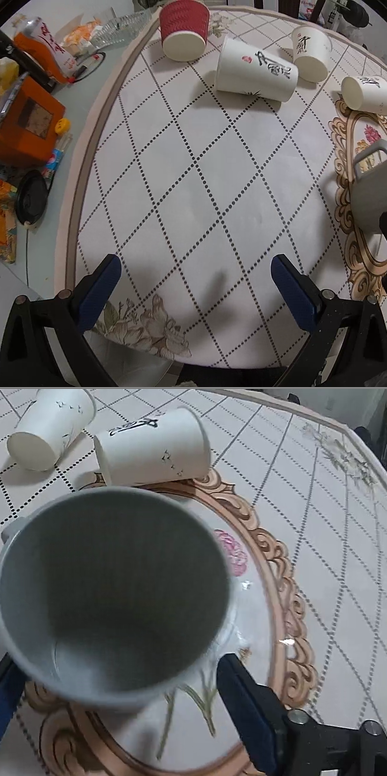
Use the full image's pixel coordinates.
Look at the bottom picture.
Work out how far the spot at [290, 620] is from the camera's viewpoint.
~22.0 centimetres
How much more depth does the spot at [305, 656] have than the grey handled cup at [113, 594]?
~6.3 centimetres
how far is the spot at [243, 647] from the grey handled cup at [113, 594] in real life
~10.2 centimetres
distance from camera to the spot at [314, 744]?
~6.6 centimetres
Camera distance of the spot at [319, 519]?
~29.9 centimetres
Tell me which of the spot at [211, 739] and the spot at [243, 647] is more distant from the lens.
the spot at [243, 647]
